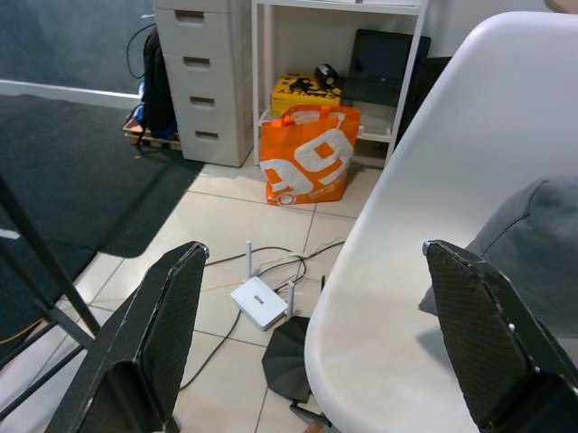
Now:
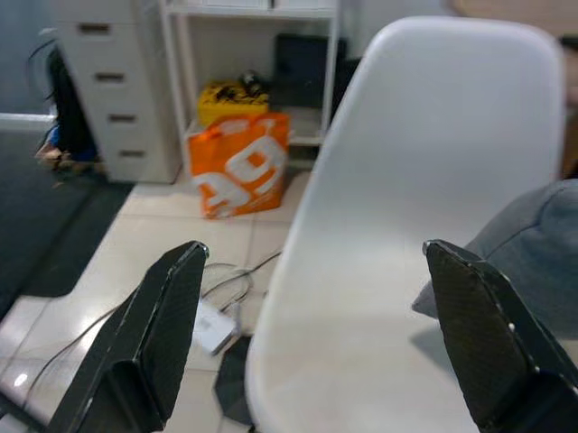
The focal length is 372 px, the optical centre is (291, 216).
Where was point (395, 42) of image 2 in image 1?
[491, 37]
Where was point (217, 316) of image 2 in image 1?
[270, 295]
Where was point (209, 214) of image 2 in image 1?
[272, 199]
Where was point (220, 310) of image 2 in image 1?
[274, 290]
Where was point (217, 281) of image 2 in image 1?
[273, 263]
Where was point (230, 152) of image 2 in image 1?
[300, 140]
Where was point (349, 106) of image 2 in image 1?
[434, 99]
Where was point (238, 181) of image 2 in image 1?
[304, 170]
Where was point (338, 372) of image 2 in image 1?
[394, 355]
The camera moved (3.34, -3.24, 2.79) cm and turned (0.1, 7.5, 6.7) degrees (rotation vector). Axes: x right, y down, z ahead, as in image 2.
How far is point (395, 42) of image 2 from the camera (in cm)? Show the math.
In image 1: (491, 37)
Lens distortion: small
With the camera's turn undone = (491, 37) rotated by (-0.1, -7.5, -6.7) degrees = (412, 29)
Disparity in x = 412 − 395 = 17 px
Pixels from centre = 412 − 291 = 121 px
Depth = (focal length × move right − pixels from centre × move ahead) / disparity = (372 × 3.34 − 121 × 2.79) / 17 = (1242.48 − 337.59) / 17 = 904.89 / 17 = 53.2 cm
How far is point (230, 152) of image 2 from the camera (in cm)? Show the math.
In image 1: (300, 140)
Lens distortion: small
With the camera's turn undone = (300, 140) rotated by (-0.1, -7.5, -6.7) degrees = (242, 142)
Disparity in x = 242 − 230 = 12 px
Pixels from centre = 242 − 291 = -49 px
Depth = (focal length × move right − pixels from centre × move ahead) / disparity = (372 × 3.34 − (-49) × 2.79) / 12 = (1242.48 − (-136.71)) / 12 = 1379.19 / 12 = 114.9 cm
